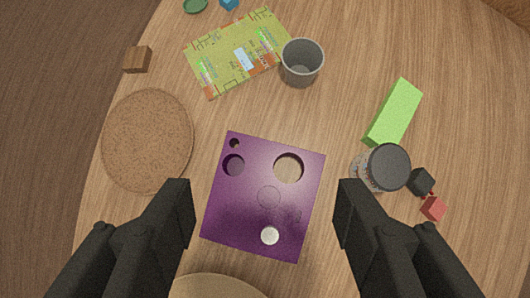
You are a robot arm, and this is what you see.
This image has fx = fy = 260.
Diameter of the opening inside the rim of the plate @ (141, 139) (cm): 20.9 cm
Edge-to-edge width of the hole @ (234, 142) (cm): 1.7 cm
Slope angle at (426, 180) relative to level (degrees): 1°
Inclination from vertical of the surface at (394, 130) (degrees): 90°
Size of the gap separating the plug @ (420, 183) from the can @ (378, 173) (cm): 4.1 cm
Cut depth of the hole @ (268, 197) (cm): 0.8 cm
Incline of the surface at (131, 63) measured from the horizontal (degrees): 0°
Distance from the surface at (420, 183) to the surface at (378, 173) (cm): 13.1 cm
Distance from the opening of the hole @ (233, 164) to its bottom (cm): 4.3 cm
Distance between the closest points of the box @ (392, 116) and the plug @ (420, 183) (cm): 6.3 cm
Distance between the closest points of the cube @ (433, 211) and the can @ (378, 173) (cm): 10.1 cm
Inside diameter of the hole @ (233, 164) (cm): 3.8 cm
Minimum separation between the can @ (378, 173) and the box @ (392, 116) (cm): 0.5 cm
